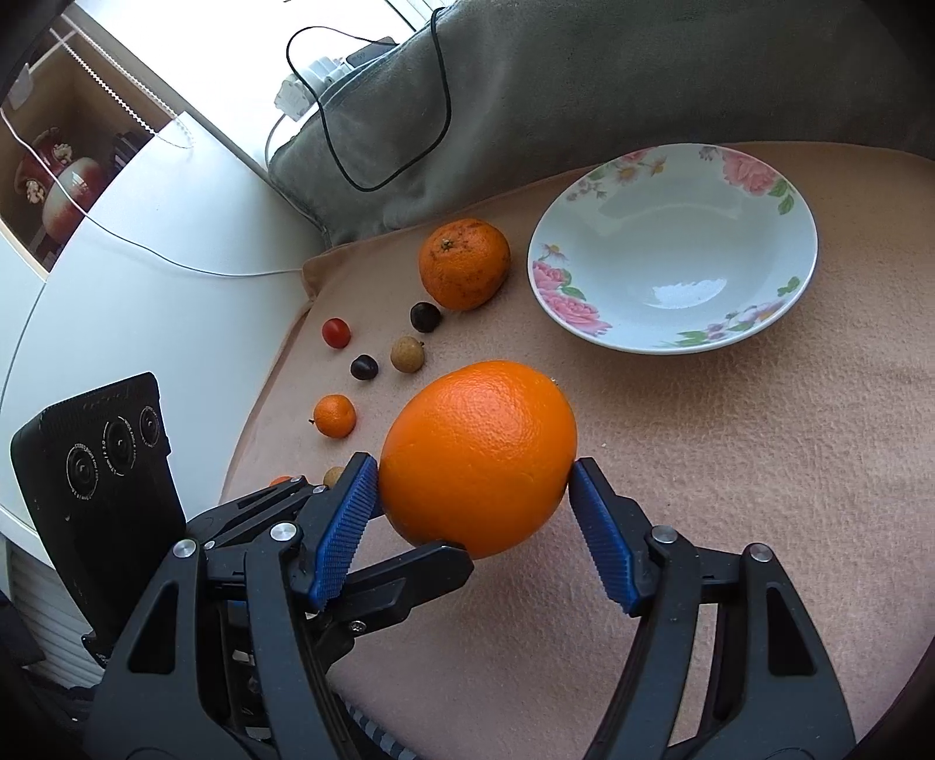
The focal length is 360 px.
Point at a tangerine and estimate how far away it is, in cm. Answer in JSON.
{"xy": [478, 455], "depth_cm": 9.7}
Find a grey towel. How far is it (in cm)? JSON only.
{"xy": [556, 85], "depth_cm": 19.1}
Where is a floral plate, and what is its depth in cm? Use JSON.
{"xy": [686, 247], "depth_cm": 18.0}
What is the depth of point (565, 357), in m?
0.20
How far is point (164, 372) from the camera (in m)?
0.33
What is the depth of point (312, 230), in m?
0.49
